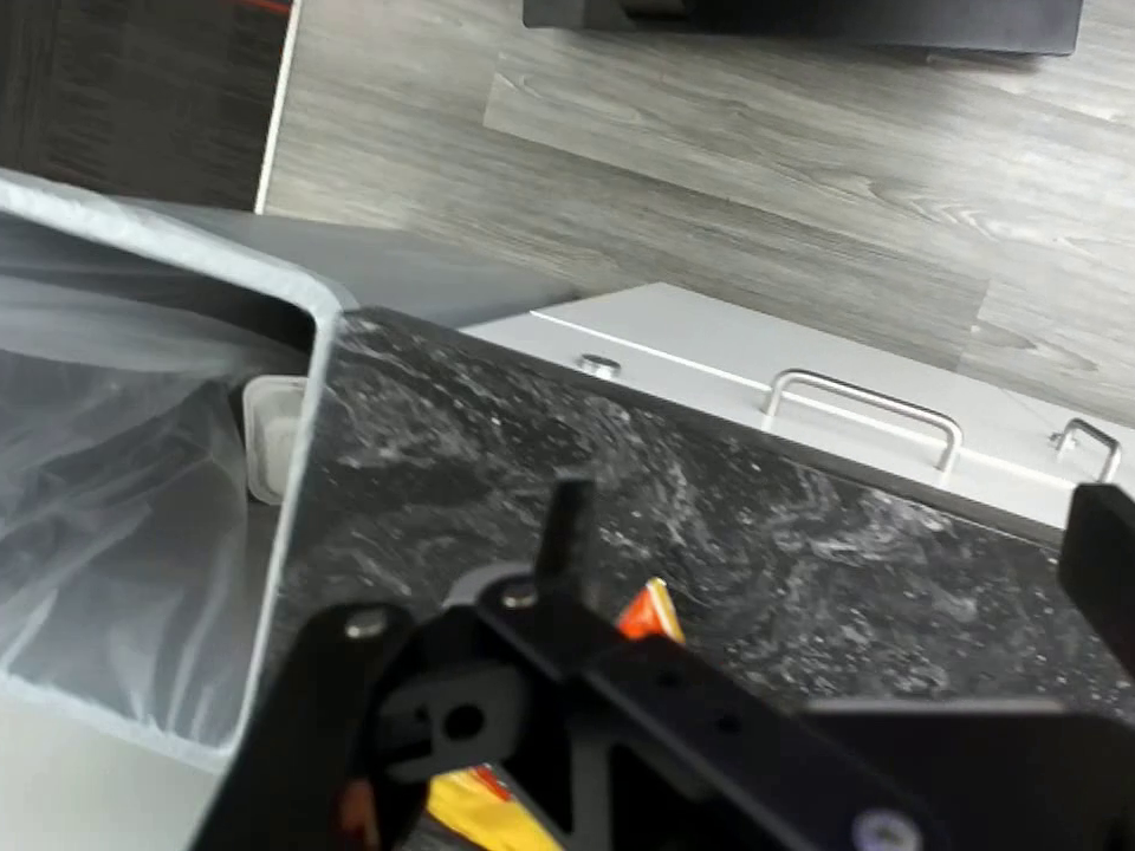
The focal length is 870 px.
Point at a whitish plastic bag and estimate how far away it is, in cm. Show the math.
Position in the image: (85, 583)
Edge pixels: (38, 696), (110, 297)
Span in pixels = √((110 - 38)² + (696 - 297)²) = 405 px
Actual span ≈ 34.2 cm
Depth = focal length · actual span / span in pixels = 870 · 34.2 / 405 = 73.5 cm
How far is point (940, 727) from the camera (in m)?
0.09
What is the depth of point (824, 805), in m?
0.07
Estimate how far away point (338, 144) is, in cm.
126.0
